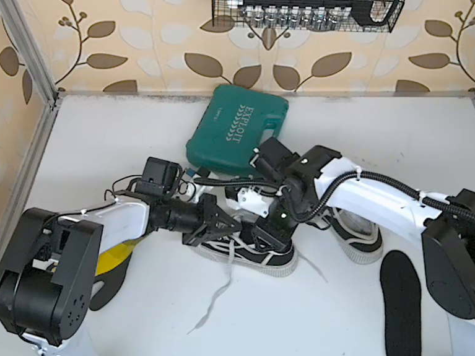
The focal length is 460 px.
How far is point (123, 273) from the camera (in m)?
0.910
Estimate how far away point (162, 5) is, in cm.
104.8
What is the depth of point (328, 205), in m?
0.653
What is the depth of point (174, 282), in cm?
91.1
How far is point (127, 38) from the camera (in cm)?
112.7
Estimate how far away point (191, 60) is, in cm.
117.4
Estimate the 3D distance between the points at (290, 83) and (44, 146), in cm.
65.4
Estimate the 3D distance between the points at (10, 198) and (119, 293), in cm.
39.6
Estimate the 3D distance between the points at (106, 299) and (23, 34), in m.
0.661
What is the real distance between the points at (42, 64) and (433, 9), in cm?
98.1
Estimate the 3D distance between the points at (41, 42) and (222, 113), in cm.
49.0
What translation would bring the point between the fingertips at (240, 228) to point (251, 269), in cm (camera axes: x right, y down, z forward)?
2.2, 8.0, 0.7
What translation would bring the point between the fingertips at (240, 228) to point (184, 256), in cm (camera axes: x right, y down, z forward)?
-11.3, 6.3, 3.9
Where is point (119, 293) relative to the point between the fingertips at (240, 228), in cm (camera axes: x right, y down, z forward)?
-23.7, 12.9, 0.8
